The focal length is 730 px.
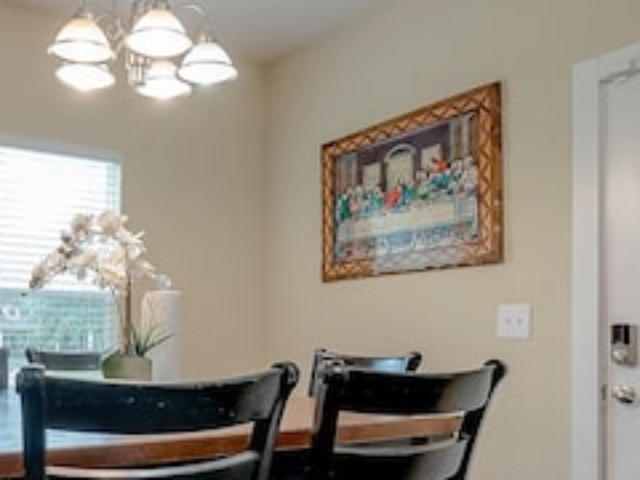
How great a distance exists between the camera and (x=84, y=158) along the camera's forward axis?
3.59m

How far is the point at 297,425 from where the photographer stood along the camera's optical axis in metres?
1.50

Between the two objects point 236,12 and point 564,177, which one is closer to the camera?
point 564,177

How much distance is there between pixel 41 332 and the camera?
336 centimetres

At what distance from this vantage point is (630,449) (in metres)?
2.71

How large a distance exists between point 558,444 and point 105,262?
1903 mm

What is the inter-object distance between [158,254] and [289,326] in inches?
32.5

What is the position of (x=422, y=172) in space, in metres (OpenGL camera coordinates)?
(0.41, 0.28, -3.46)

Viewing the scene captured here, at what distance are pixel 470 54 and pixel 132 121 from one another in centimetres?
163

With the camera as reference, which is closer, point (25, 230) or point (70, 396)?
point (70, 396)

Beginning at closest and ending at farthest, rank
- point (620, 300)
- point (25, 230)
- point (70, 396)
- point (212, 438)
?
point (70, 396)
point (212, 438)
point (620, 300)
point (25, 230)

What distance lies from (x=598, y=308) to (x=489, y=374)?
5.09 ft

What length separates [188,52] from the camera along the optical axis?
6.83ft

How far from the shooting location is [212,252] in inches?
159

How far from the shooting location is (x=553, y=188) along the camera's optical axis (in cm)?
303

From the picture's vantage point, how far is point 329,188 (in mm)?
3889

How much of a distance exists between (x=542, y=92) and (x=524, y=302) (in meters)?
0.80

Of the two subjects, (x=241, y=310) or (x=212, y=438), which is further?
(x=241, y=310)

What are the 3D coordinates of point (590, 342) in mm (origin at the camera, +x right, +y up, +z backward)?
(906, -381, -2820)

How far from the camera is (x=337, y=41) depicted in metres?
3.98

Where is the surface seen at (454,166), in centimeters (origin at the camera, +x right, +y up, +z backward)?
(52, 29, -334)

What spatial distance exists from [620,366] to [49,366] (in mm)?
1960

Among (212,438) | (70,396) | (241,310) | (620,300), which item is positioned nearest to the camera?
(70,396)
